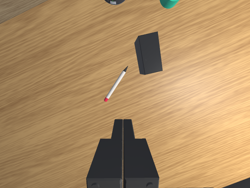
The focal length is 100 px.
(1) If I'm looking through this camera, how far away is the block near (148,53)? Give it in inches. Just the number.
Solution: 7.7
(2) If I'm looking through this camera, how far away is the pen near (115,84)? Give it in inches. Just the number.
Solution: 9.9
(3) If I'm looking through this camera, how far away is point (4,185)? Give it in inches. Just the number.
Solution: 12.3
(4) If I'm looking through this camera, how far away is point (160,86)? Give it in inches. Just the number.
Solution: 10.5
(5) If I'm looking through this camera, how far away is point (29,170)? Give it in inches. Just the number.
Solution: 12.0
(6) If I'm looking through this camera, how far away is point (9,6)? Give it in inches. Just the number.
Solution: 18.9
